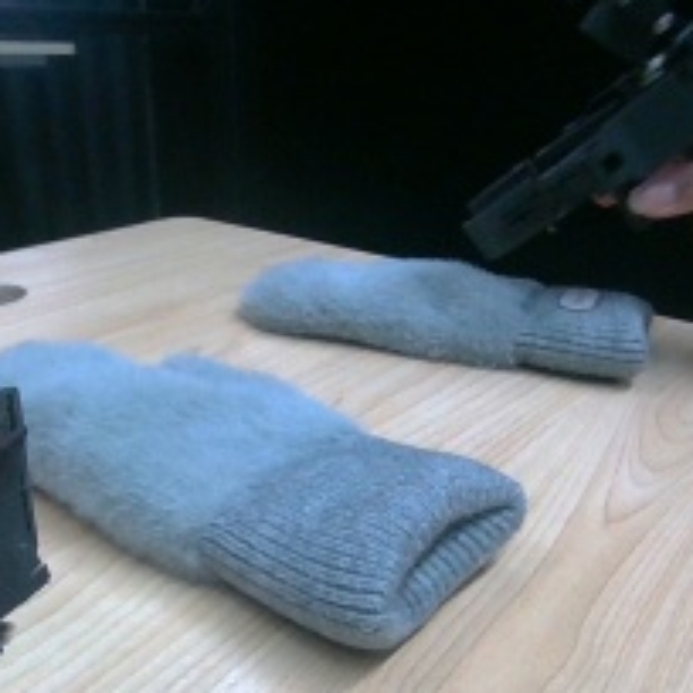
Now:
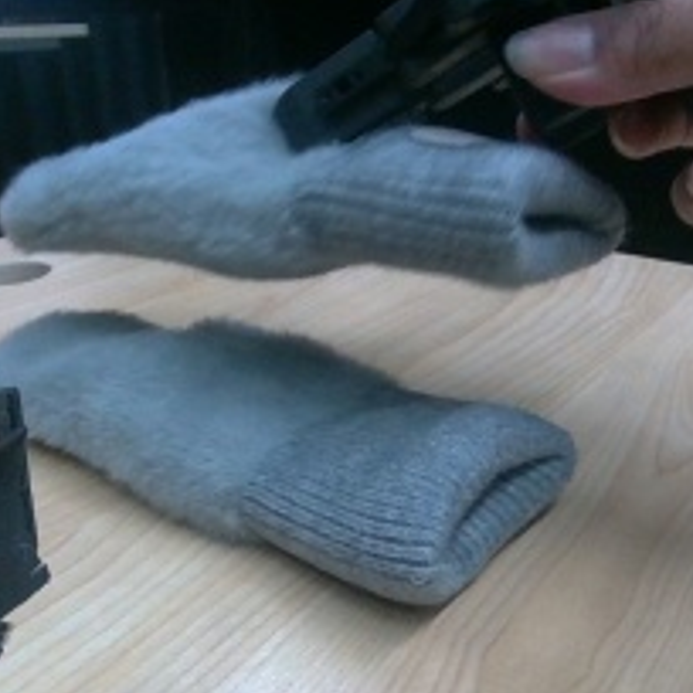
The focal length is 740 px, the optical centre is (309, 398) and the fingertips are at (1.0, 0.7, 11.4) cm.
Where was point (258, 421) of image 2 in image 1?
[222, 463]
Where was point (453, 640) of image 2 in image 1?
[400, 685]
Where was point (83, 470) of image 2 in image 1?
[48, 504]
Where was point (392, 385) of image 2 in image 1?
[353, 430]
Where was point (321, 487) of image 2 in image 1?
[278, 532]
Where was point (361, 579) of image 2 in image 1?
[313, 623]
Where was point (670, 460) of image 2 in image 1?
[618, 510]
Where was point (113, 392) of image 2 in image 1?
[82, 428]
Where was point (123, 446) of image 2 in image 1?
[89, 483]
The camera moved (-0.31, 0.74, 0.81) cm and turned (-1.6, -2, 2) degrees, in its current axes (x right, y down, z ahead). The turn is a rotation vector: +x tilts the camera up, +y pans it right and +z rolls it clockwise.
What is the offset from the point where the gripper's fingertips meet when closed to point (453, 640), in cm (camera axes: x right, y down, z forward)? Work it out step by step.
Same point in image 1: (400, 685)
Lens distortion: small
Corrected for the turn = (400, 685) rotated by (1.6, 2, -2) degrees = (435, 659)
Disparity in y = 659 - 640 = 19 px
Pixels from centre = 659 - 398 = 261 px
Depth = (focal length * move down - pixels from centre * move ahead) / disparity = (740 * 0.74 - 261 * 0.81) / 19 = (547.6 - 211.41) / 19 = 336.19 / 19 = 17.7 cm
Right of the camera = (x - centre x) * depth / focal length = (453 - 309) * 17.7 / 740 = 3.4 cm
Down from the camera = (y - centre y) * depth / focal length = (640 - 398) * 17.7 / 740 = 5.8 cm
Offset = (right, down, depth) - fingertips = (3.4, 5.8, 17.7) - (1.0, 0.7, 11.4) = (2.4, 5.1, 6.3) cm
Between the fingers? no
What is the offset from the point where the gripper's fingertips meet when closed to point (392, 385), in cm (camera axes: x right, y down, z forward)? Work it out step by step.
Same point in image 1: (353, 430)
Lens distortion: small
Corrected for the turn = (353, 430) rotated by (1.6, 2, -2) degrees = (380, 407)
Disparity in y = 407 - 385 = 22 px
Pixels from centre = 407 - 398 = 9 px
Depth = (focal length * move down - pixels from centre * move ahead) / disparity = (740 * 0.74 - 9 * 0.81) / 22 = (547.6 - 7.29) / 22 = 540.31 / 22 = 24.6 cm
Right of the camera = (x - centre x) * depth / focal length = (392 - 309) * 24.6 / 740 = 2.8 cm
Down from the camera = (y - centre y) * depth / focal length = (385 - 398) * 24.6 / 740 = -0.4 cm
Offset = (right, down, depth) - fingertips = (2.8, -0.4, 24.6) - (1.0, 0.7, 11.4) = (1.8, -1.1, 13.2) cm
Between the fingers? no
